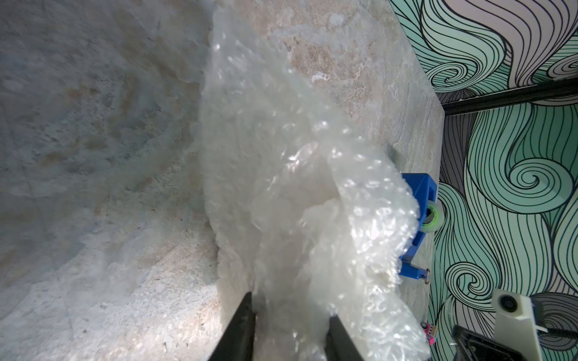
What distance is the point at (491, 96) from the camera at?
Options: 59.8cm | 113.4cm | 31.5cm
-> 59.8cm
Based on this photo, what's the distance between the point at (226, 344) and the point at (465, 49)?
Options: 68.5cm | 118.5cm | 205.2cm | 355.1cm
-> 68.5cm
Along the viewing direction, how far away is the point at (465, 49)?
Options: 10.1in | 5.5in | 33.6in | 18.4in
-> 18.4in
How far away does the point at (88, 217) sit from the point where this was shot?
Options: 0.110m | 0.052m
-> 0.110m
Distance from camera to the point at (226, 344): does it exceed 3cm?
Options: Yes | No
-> Yes
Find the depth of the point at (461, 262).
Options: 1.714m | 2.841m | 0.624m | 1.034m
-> 0.624m
